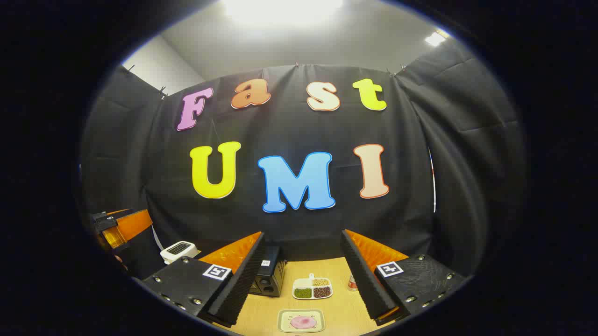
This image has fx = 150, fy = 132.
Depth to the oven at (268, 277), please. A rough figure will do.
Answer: 0.36 m
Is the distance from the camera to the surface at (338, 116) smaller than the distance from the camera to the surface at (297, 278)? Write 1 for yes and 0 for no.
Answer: 0
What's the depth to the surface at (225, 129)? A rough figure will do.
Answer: 0.68 m
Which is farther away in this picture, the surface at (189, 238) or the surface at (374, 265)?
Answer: the surface at (189, 238)
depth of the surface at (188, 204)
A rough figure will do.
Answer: 0.63 m
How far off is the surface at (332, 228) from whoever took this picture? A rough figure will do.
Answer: 0.66 m
